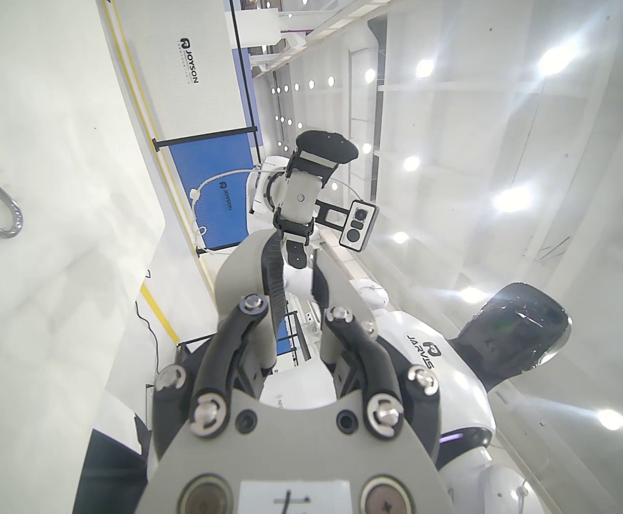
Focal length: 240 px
As far as I can tell, the spot at x=186, y=77 is 7.8ft from the camera.
In camera coordinates, the spot at x=87, y=323 has a depth of 0.9ft.
The distance from the camera to the spot at x=72, y=389 is 0.7ft.
As far as I can tell, the spot at x=266, y=83 is 25.9ft from the camera.
In the real scene, the spot at x=72, y=389 and the spot at x=447, y=388 are separated by 1.8ft, point to point.
Measured from the camera, the spot at x=194, y=36 is 7.2ft away.
The depth of the spot at x=266, y=85 is 25.7ft.
